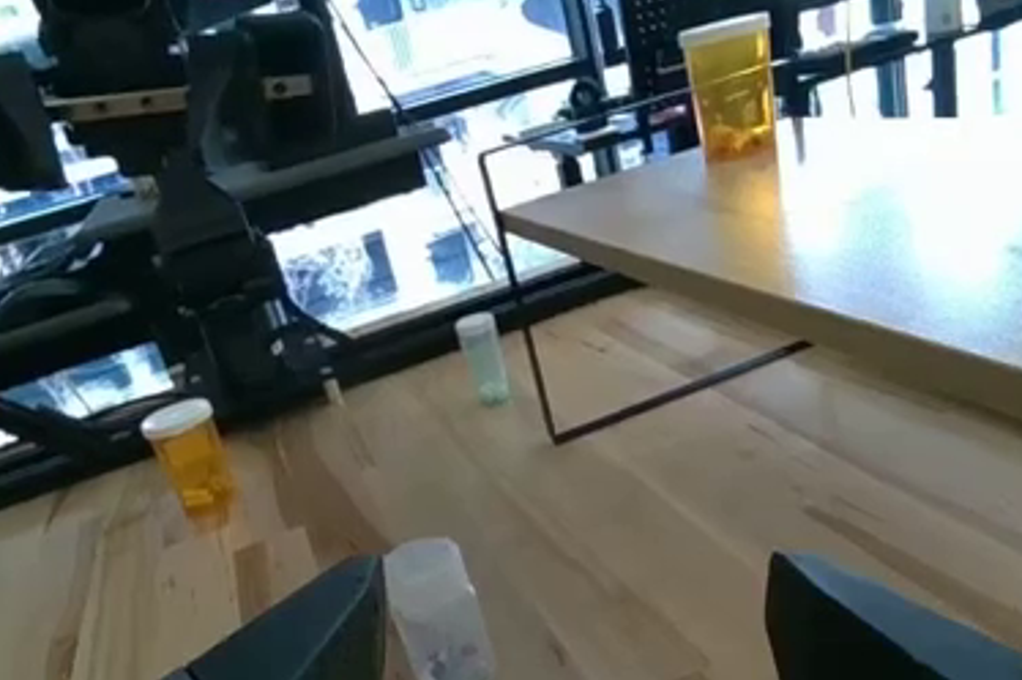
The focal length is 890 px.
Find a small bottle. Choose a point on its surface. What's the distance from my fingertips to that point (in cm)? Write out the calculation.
Where the fingertips would meet: at (596, 590), depth ≈ 10.9 cm
Small bottle: at (479, 337), depth ≈ 61.3 cm
Ahead = object depth − fingertip depth = 61.3 − 10.9 = 50.4 cm
Right of the fingertips ≈ -3.2 cm
Down from the fingertips ≈ -8.9 cm
Total distance = √(ahead² + right² + down²) = √(50.4² + (-3.2)² + (-8.9)²) = 51.3 cm
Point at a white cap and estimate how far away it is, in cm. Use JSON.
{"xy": [181, 416], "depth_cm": 56.5}
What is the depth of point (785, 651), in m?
0.100
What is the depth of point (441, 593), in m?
0.336
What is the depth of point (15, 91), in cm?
37.4
